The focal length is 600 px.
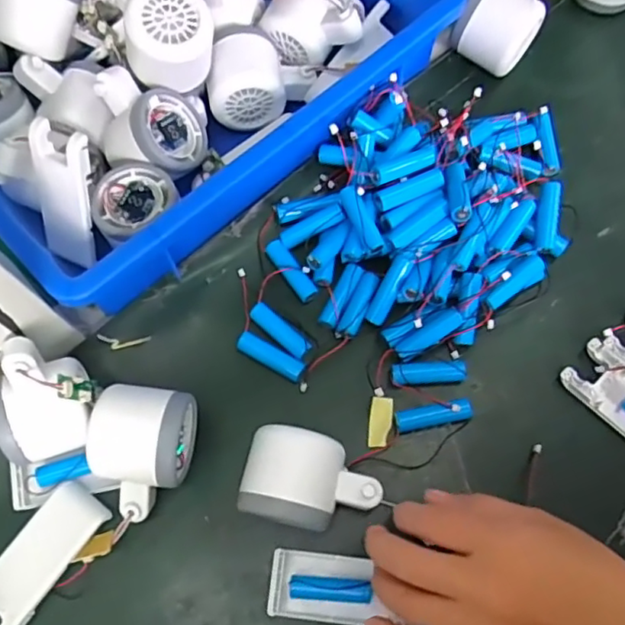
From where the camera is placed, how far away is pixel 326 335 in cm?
43.2

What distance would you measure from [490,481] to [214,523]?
0.601 ft

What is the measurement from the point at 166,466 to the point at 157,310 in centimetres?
12.9

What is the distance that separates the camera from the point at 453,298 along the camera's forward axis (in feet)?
1.381

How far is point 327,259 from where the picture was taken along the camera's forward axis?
44.3 centimetres

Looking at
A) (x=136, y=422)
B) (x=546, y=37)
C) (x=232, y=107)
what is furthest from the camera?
(x=546, y=37)

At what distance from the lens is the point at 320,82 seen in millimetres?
478

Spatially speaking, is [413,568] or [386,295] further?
[386,295]

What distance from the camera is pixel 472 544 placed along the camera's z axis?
285 millimetres

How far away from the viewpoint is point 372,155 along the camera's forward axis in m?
0.443

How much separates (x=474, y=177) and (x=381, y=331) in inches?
5.08

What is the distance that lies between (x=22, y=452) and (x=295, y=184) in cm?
26.8

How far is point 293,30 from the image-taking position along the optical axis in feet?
1.553

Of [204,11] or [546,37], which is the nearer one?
[204,11]

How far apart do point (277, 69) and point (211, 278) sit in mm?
170

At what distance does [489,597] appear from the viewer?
0.271 m

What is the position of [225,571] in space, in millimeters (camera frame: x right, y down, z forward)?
(-56, 167, 377)

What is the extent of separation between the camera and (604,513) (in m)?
0.381

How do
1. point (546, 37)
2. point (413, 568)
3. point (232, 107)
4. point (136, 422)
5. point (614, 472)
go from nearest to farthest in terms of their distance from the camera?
point (413, 568) < point (136, 422) < point (614, 472) < point (232, 107) < point (546, 37)

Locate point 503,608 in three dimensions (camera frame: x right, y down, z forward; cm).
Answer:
(8.8, 13.6, 26.9)

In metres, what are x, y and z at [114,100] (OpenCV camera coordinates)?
(-0.139, -0.148, 0.431)

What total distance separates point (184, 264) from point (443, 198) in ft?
0.631

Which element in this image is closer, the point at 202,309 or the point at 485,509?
the point at 485,509
